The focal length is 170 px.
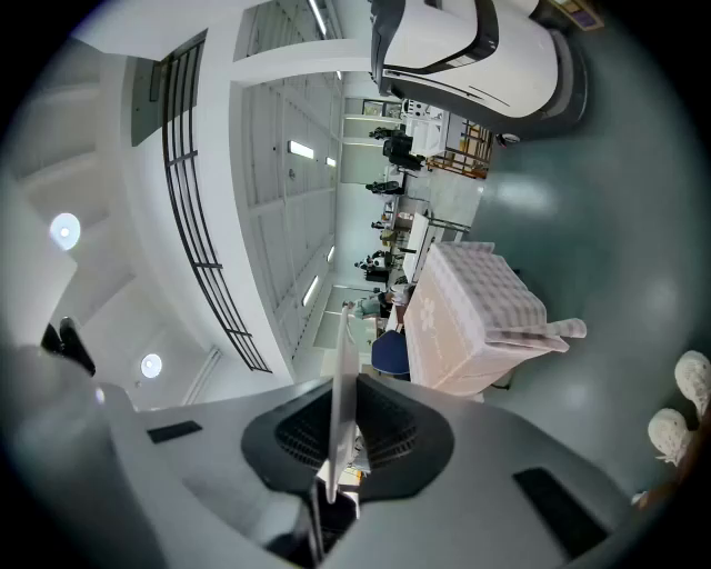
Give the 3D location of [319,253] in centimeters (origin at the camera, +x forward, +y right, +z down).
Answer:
(497.7, -111.3, -106.0)

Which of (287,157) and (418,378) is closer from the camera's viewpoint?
(418,378)

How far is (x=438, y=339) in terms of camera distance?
63.7 cm

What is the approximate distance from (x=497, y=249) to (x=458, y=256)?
64.4cm

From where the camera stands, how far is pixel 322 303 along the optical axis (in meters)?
5.729

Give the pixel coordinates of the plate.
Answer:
(339, 379)

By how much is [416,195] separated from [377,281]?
3114 millimetres

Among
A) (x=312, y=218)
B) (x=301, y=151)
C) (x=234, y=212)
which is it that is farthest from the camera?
(x=312, y=218)

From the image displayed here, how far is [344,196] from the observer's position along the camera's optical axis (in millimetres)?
5068

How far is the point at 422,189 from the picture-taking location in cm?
359.0

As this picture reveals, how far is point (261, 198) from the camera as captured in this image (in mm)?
2022

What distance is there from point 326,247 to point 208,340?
166.04 inches

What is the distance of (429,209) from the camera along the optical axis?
313.5 cm

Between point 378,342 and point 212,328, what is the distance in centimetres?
357.5

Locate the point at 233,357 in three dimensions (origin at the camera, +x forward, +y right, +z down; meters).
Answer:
(3.566, -3.122, 1.752)

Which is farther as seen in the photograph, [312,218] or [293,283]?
[312,218]

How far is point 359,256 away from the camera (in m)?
5.746

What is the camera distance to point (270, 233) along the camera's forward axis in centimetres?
243.8

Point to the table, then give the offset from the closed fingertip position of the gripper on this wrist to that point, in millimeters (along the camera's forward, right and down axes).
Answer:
(478, 317), offset (309, 357, 28)
